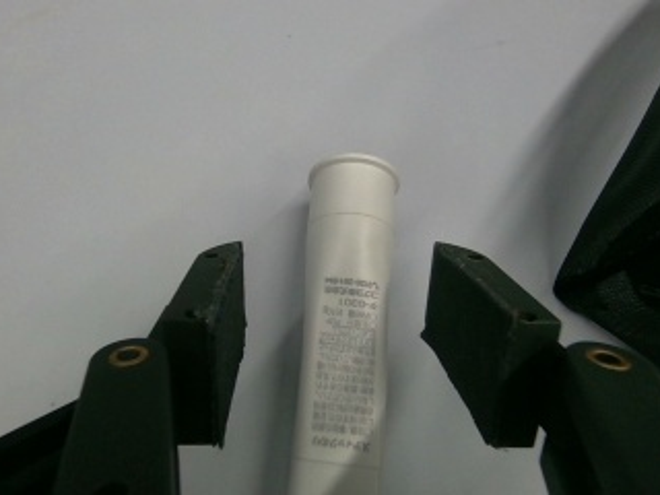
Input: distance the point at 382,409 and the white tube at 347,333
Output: 1.9 centimetres.
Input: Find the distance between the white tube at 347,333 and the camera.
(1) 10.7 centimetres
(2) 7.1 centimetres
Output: (1)
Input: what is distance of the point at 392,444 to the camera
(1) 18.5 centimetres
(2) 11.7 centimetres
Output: (2)
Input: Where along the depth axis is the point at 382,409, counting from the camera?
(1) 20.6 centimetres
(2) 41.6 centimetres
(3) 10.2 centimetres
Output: (3)
